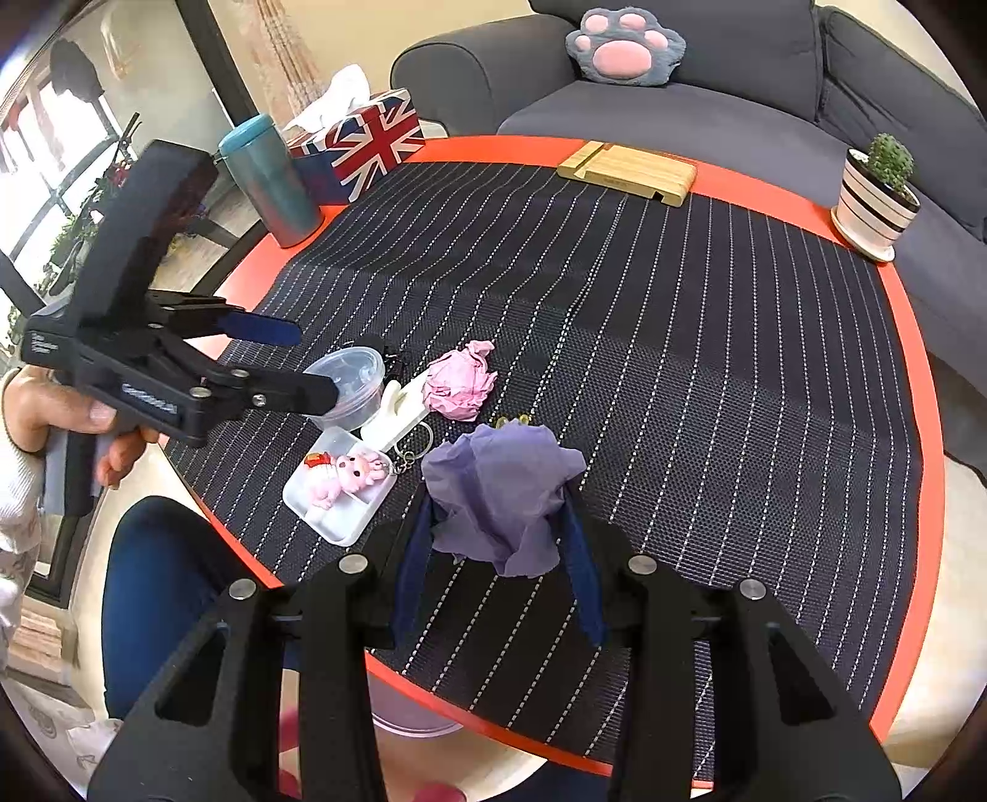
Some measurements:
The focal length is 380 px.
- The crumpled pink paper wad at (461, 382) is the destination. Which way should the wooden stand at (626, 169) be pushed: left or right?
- Left.
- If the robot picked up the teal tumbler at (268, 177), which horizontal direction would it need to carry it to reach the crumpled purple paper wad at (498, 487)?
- Right.
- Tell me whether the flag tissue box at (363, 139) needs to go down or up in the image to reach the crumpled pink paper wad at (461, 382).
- Down.
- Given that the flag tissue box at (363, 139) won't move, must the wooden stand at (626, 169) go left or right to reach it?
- Left.
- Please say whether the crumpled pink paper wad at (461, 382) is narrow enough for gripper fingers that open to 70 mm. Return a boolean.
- True
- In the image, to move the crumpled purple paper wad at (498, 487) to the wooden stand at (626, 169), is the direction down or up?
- Up.
